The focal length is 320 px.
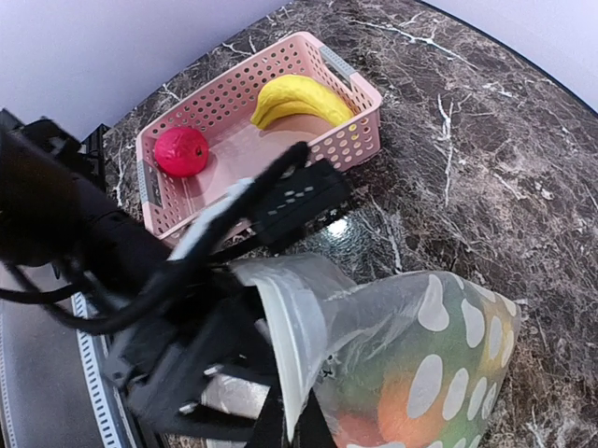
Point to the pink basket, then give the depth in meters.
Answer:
[355,141], 0.335 meters

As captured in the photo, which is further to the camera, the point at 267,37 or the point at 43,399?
the point at 267,37

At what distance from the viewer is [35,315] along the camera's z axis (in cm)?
49.0

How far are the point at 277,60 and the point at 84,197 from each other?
379 mm

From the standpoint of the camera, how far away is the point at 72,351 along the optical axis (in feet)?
1.366

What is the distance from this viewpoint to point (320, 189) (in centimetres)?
15.2

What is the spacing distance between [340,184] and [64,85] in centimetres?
73.9

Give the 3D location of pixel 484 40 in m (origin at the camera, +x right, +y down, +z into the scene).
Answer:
(0.313, -0.297, 0.392)

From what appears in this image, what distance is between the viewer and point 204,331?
10.8cm

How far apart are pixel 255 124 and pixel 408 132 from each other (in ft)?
0.688

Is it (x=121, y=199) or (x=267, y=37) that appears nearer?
(x=121, y=199)

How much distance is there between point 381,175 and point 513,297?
201 millimetres

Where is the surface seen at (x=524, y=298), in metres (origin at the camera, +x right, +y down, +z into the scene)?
(0.231, 0.072, 0.252)

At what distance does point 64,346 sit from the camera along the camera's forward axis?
16.82 inches

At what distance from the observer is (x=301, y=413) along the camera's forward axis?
0.069m

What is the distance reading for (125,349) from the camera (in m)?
0.109

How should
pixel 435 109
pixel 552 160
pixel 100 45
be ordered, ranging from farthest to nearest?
pixel 100 45 → pixel 435 109 → pixel 552 160

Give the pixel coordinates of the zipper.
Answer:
(294, 345)

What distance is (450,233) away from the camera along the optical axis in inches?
12.04

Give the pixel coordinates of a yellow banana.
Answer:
[297, 98]
